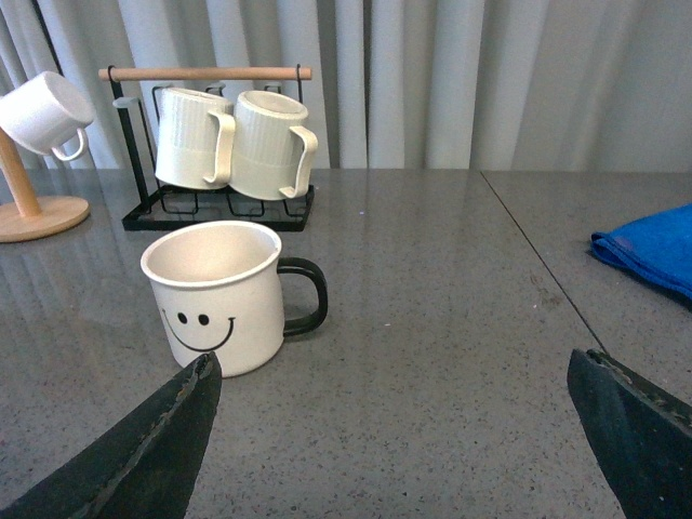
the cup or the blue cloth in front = cup
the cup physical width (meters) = 0.11
